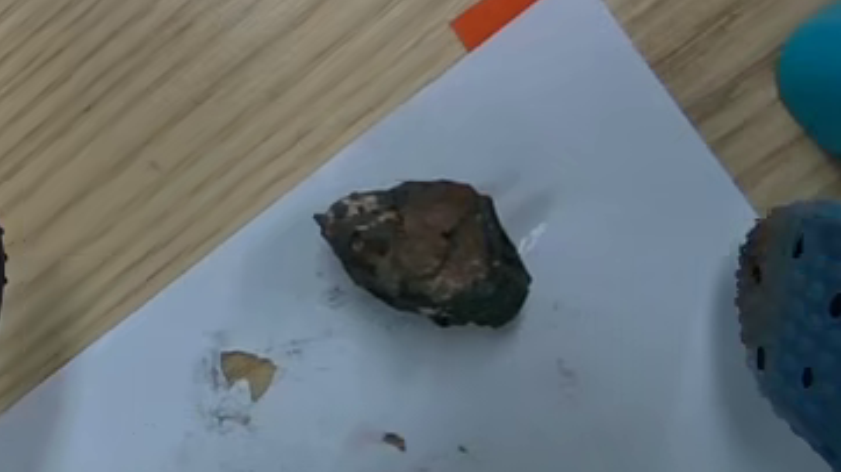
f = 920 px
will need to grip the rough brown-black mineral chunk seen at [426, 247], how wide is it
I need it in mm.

18

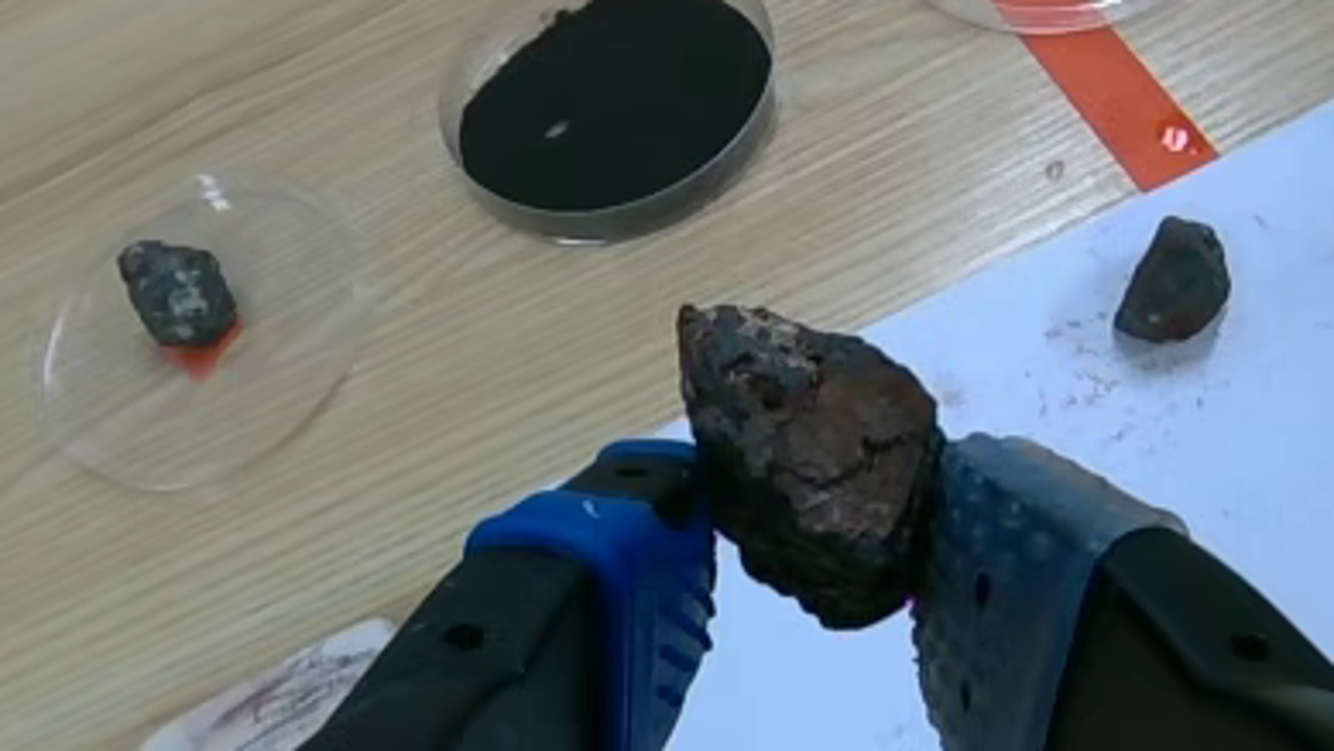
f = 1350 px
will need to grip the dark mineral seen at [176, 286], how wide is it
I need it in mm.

23

